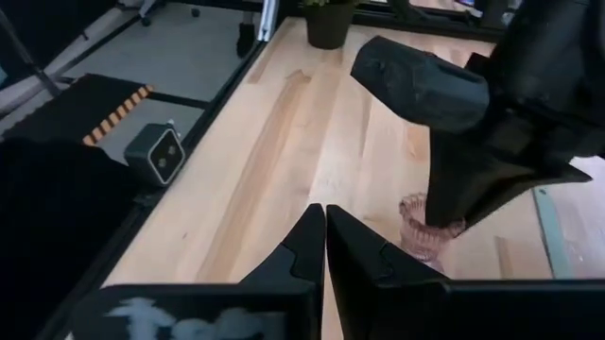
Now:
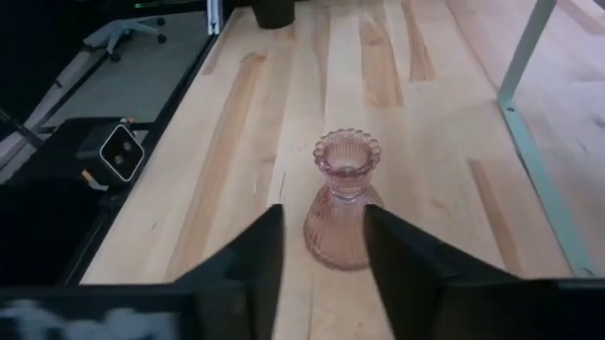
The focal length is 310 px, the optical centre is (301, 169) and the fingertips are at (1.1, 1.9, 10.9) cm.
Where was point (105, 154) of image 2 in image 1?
[152, 156]
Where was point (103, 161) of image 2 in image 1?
[149, 162]
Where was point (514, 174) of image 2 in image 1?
[536, 258]
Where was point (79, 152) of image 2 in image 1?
[130, 151]
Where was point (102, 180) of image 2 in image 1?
[143, 179]
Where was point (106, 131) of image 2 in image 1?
[156, 134]
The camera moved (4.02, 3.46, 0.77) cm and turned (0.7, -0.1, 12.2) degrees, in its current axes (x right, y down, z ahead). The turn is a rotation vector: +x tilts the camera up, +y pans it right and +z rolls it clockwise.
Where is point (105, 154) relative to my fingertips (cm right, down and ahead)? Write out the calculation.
Same point in image 1: (152, 156)
Lens distortion: small
With the camera's turn undone = (152, 156) rotated by (-0.7, 0.1, -12.2) degrees = (154, 191)
Disparity in x = 154 - 105 = 49 px
Pixels from centre = 154 - 301 = -147 px
Depth = (focal length · move right - pixels from centre · move ahead) / disparity = (310 · 4.02 - (-147) · 0.77) / 49 = (1246.2 - (-113.19)) / 49 = 1359.39 / 49 = 27.7 cm
Right of the camera ≈ -17.7 cm
Down from the camera ≈ -1.4 cm
Offset = (right, down, depth) - fingertips = (-17.7, -1.4, 27.7) - (1.1, 1.9, 10.9) = (-18.8, -3.3, 16.8) cm
Between the fingers? no
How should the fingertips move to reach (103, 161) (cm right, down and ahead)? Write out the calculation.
Same point in image 1: (149, 162)
Lens distortion: small
With the camera's turn undone = (149, 162) rotated by (-0.7, 0.1, -12.2) degrees = (152, 198)
Disparity in x = 152 - 103 = 49 px
Pixels from centre = 152 - 301 = -149 px
Depth = (focal length · move right - pixels from centre · move ahead) / disparity = (310 · 4.02 - (-149) · 0.77) / 49 = (1246.2 - (-114.73)) / 49 = 1360.93 / 49 = 27.8 cm
Right of the camera ≈ -17.9 cm
Down from the camera ≈ -0.8 cm
Offset = (right, down, depth) - fingertips = (-17.9, -0.8, 27.8) - (1.1, 1.9, 10.9) = (-19.0, -2.7, 16.9) cm
Between the fingers? no
